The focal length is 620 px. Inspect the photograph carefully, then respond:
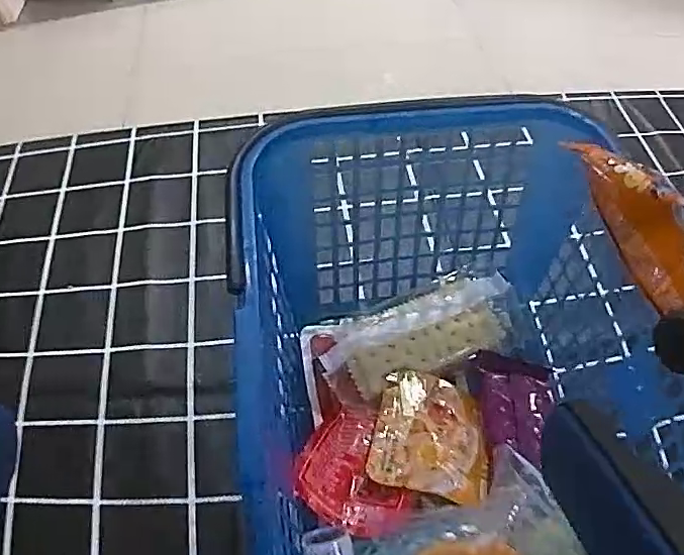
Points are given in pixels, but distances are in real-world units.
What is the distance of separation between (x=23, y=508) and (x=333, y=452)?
0.565ft

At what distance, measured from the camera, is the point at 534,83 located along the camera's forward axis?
1.23 m

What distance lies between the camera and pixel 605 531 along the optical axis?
9.2cm

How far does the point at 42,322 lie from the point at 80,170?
0.460 feet

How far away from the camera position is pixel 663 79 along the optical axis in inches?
49.87

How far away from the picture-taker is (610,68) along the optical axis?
1.28 meters

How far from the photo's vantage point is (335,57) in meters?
1.28

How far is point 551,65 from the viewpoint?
1.28 m

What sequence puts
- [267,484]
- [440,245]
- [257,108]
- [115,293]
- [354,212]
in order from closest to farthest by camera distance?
[267,484] < [354,212] < [440,245] < [115,293] < [257,108]

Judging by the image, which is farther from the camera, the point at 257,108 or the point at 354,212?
the point at 257,108

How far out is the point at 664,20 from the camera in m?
1.42

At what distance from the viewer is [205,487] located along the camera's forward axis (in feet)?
1.00

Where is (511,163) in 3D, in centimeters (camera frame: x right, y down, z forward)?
(8.7, -5.6, 30.3)

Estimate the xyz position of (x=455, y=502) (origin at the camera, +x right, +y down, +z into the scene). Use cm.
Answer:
(5.3, 10.4, 27.0)

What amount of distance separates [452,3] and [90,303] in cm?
132.4

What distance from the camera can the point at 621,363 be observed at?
268 millimetres

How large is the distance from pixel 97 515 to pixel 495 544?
0.665 ft

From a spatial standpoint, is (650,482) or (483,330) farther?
(483,330)

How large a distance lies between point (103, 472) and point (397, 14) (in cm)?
132.4

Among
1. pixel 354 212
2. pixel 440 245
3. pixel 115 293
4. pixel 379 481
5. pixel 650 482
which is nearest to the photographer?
pixel 650 482

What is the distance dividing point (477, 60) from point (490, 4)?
258mm

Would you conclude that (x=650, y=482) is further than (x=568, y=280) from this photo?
No

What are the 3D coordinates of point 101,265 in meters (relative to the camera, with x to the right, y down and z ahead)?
(-0.158, -0.006, 0.388)
